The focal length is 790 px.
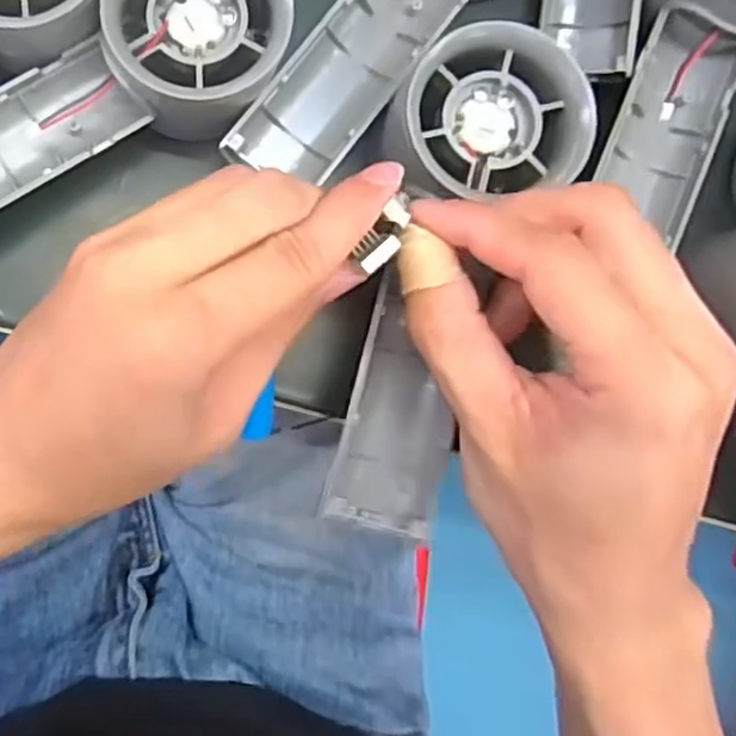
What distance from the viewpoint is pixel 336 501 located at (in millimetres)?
257

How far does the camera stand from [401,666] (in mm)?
451

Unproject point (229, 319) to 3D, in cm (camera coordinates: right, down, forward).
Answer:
(-3.6, -1.3, 19.5)

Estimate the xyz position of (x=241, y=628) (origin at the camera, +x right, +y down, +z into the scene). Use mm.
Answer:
(-67, 125, 411)

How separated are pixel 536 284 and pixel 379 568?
251 mm

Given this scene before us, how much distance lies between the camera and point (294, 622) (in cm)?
42.2

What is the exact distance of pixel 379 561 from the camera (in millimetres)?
428

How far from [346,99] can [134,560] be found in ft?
0.928

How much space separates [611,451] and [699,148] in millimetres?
132

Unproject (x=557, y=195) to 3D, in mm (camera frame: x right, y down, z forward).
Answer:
(50, -49, 226)

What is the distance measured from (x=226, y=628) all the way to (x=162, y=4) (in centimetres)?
30.1

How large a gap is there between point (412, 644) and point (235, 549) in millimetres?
114

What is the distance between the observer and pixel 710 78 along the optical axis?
29.0 cm

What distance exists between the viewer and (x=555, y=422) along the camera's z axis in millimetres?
224

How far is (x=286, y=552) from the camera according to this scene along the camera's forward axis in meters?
0.420

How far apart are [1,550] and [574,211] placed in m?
0.187

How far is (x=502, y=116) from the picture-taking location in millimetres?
254

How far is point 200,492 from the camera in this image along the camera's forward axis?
41.4 centimetres
